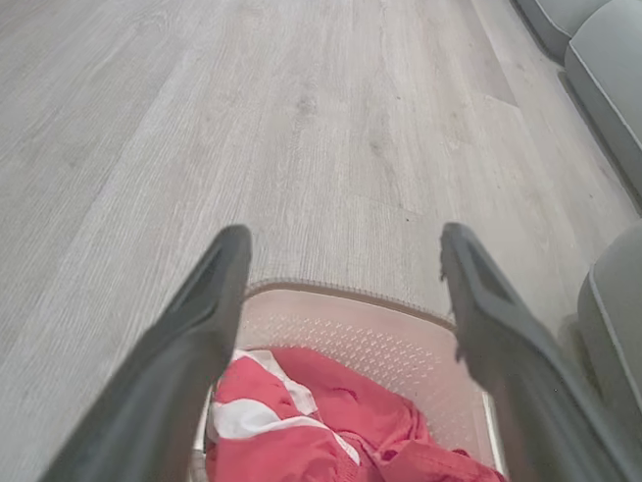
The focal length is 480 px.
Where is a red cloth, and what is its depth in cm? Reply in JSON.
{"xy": [325, 458], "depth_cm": 41.1}
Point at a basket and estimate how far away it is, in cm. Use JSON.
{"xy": [386, 339], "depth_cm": 56.4}
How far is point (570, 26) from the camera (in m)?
1.863
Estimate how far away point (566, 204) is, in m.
1.171
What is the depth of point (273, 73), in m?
1.072
